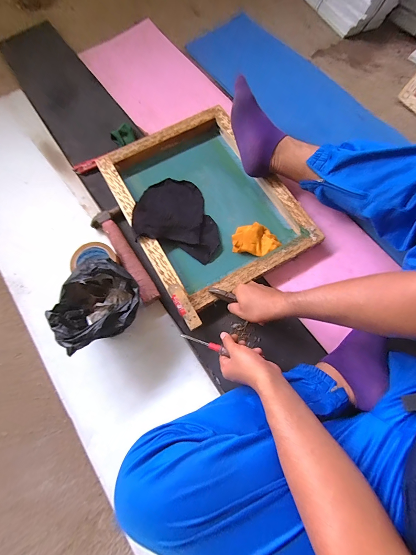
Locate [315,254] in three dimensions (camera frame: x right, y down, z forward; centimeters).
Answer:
(25.4, -5.4, 64.9)

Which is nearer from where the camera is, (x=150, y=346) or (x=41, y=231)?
(x=150, y=346)

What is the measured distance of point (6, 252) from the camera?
64.8 cm

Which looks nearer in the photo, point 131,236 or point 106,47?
point 131,236

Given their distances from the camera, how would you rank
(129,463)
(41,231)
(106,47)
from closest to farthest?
(129,463), (41,231), (106,47)

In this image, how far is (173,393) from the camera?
0.577m

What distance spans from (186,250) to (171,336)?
0.202m

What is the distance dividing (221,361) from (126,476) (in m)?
0.233

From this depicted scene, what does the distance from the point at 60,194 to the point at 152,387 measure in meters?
0.533

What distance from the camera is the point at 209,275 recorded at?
0.642 metres

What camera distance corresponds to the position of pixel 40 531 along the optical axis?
1.642 feet

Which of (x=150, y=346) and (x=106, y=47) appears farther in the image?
(x=106, y=47)

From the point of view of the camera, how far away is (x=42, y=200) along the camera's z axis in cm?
70.2

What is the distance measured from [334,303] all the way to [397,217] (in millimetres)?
261

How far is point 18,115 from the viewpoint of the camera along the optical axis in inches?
29.96

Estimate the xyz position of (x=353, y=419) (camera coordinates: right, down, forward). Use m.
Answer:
(0.251, 0.244, 0.472)

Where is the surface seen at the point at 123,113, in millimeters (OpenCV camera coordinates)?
(-242, -469, 786)

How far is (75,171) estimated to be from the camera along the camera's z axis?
2.363 ft

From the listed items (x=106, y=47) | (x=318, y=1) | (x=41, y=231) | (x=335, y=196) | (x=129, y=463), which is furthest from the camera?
(x=318, y=1)

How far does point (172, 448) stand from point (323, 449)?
0.692 feet

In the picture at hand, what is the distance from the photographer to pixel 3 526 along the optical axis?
503 millimetres

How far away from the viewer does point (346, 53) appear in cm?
87.1

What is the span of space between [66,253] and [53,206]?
0.139m
